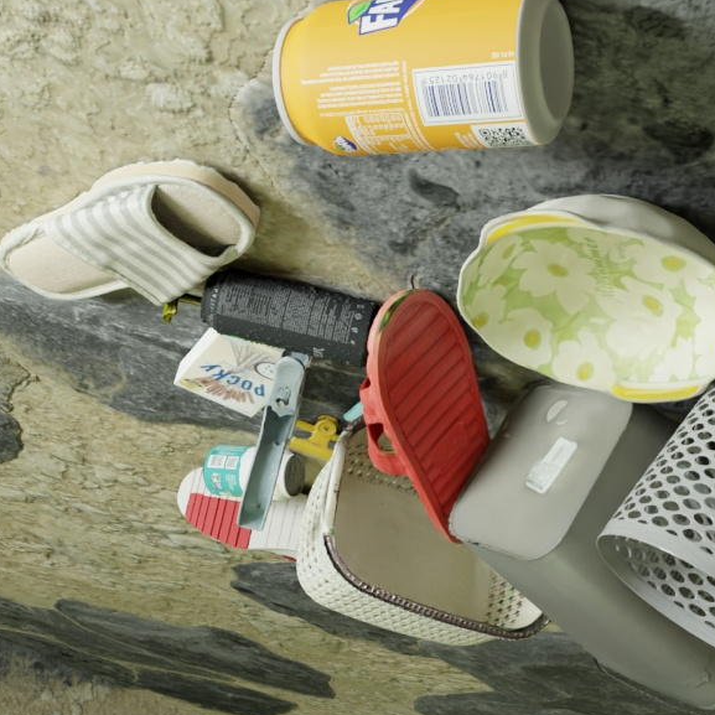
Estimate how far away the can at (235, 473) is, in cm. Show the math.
Opposite edges: (201, 470), (304, 477)
Actual span parallel to the image plane ≈ 10.9 cm
Apparent span = √((304 - 201)² + (477 - 470)²) = 103 px
Focal length ≈ 1140 px
Distance = focal length · actual span / apparent span = 1140 · 10.9 / 103 = 120.6 cm
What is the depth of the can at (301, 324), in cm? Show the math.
Opposite edges: (203, 291), (368, 335)
Actual span parallel to the image plane ≈ 13.2 cm
Apparent span = √((368 - 203)² + (335 - 291)²) = 171 px
Distance = focal length · actual span / apparent span = 1140 · 13.2 / 171 = 88.0 cm
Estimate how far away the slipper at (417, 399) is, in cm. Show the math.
Opposite edges: (394, 293), (452, 540)
Actual span parallel to the image plane ≈ 20.4 cm
Apparent span = √((452 - 394)² + (540 - 293)²) = 254 px
Distance = focal length · actual span / apparent span = 1140 · 20.4 / 254 = 91.6 cm
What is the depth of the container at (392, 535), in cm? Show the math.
Opposite edges: (339, 436), (531, 637)
Actual span parallel to the image plane ≈ 25.7 cm
Apparent span = √((531 - 339)² + (637 - 436)²) = 278 px
Distance = focal length · actual span / apparent span = 1140 · 25.7 / 278 = 105.4 cm
